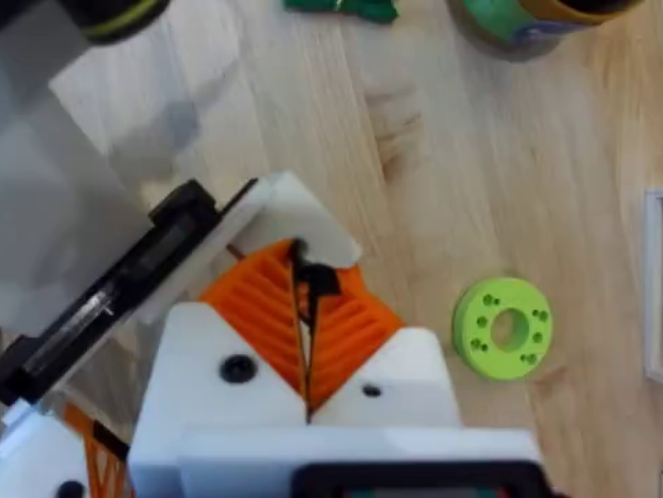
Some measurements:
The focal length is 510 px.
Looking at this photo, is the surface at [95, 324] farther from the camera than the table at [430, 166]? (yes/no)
no
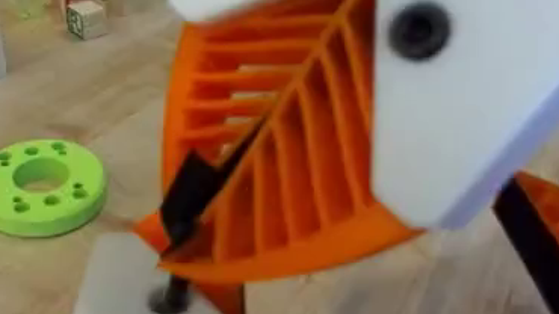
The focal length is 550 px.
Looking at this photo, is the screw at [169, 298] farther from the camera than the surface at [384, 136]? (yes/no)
yes
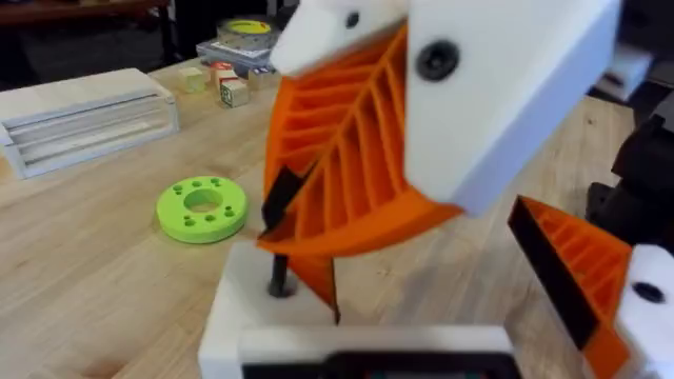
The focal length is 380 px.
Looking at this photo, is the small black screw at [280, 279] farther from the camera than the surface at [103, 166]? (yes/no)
no
